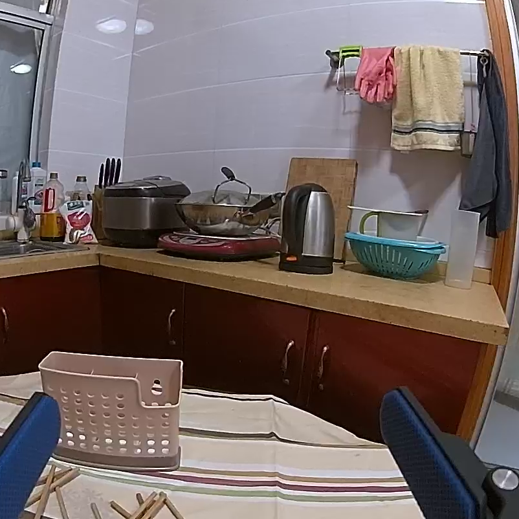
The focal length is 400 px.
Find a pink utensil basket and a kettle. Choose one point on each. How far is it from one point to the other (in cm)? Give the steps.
Pink utensil basket: pixel (118, 404), depth ≈ 47.2 cm
Kettle: pixel (308, 214), depth ≈ 96.7 cm
Difference across the image ≈ 47.9 cm
Depth difference = 96.7 - 47.2 = 49.5 cm
Distance = √(difference across the image² + depth difference²) = √(47.9² + 49.5²) = 68.9 cm
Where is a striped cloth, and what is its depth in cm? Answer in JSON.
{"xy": [308, 509], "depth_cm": 42.8}
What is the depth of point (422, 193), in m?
1.144
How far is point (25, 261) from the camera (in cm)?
100.3
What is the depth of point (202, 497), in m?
0.449
